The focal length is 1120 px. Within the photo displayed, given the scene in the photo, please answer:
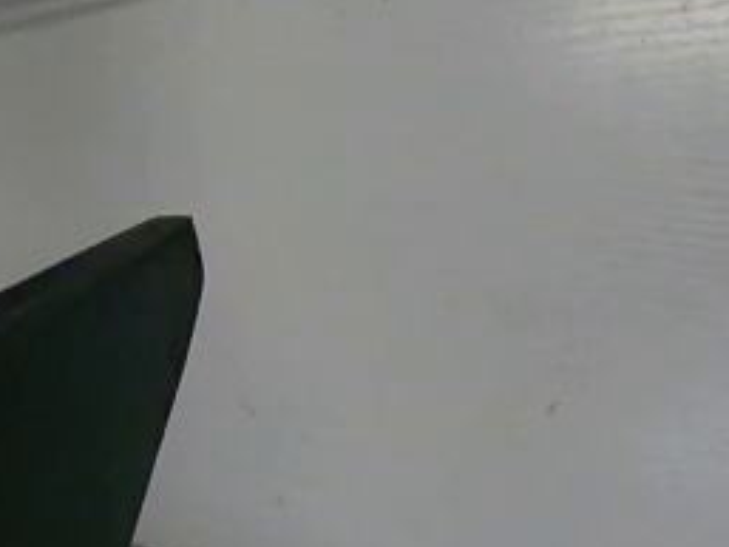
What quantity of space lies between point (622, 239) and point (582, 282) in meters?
0.023

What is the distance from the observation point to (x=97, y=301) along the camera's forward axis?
0.413ft

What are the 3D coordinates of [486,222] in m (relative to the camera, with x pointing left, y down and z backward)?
(-0.043, -0.018, -0.398)

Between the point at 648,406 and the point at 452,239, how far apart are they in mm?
94

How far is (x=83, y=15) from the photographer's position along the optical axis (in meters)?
0.538

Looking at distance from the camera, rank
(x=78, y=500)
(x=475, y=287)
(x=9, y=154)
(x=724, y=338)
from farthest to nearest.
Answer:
1. (x=9, y=154)
2. (x=475, y=287)
3. (x=724, y=338)
4. (x=78, y=500)

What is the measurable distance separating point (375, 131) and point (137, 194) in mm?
156

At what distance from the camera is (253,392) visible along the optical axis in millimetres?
509

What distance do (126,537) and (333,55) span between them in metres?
0.316

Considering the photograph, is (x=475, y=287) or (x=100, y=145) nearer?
(x=475, y=287)

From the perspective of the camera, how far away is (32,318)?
11.3cm

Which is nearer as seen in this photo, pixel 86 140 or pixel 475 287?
pixel 475 287

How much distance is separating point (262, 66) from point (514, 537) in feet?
0.686

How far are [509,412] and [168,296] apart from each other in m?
0.279

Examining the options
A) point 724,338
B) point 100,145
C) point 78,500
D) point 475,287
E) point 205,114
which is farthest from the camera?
point 100,145

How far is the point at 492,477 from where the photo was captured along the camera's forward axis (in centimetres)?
42.4

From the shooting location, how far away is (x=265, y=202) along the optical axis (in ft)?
1.568

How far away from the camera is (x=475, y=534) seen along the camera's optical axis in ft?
1.431

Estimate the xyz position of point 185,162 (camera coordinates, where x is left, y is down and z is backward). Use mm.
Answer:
(78, -50, -509)

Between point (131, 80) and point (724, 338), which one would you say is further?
point (131, 80)

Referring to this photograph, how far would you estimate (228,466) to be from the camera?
0.532m

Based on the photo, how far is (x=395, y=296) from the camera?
43.7cm

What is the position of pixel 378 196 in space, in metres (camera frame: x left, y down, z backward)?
(-0.006, -0.030, -0.432)
